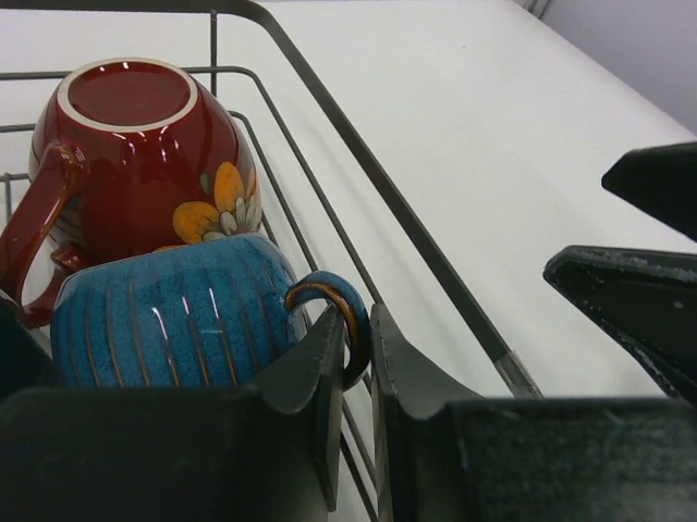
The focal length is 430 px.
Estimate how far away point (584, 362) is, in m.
0.278
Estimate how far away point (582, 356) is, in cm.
28.1
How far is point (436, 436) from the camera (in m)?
0.042
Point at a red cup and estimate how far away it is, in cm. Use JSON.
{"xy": [142, 163], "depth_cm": 17.4}
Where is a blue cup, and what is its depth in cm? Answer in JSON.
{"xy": [202, 314], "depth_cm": 12.4}
